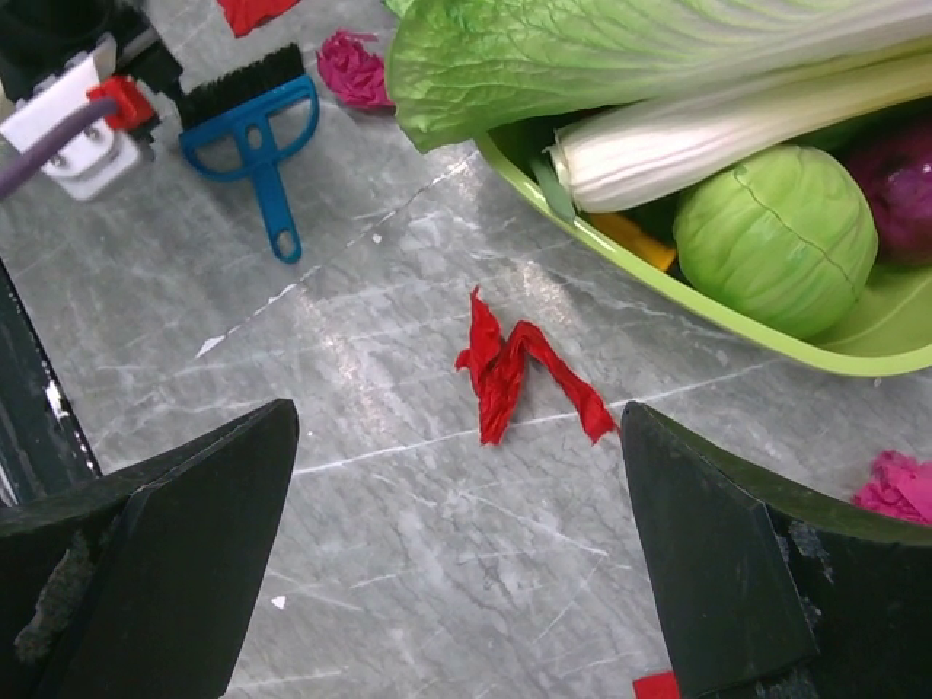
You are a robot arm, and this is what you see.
[request] Trimming a strip off just one side edge, which side, left or right, would you crop to cut out the blue brush at (235, 108) but keep the red scrap at (497, 363)?
A: left
B: right
[reply] A
[request] If the photo were flipped upside down, which of the red scrap at (497, 363) or the blue brush at (235, 108) would end up nearer the bottom edge?
A: the red scrap
B: the blue brush
[reply] B
[request] If the blue brush at (235, 108) and the red scrap at (497, 363) were both pushed leftward across the camera's view, which of the blue brush at (235, 108) or the red scrap at (497, 363) would be in the lead?
A: the red scrap
B: the blue brush
[reply] B
[request] To get the green tray at (881, 338) out of the picture by the longest sideways route, do I slide it right or left?
A: right
B: left
[reply] B
[request] Where, left or right, would the green tray at (881, 338) be in a top-bottom flipped copy of the picture?
A: right
B: left
[reply] A
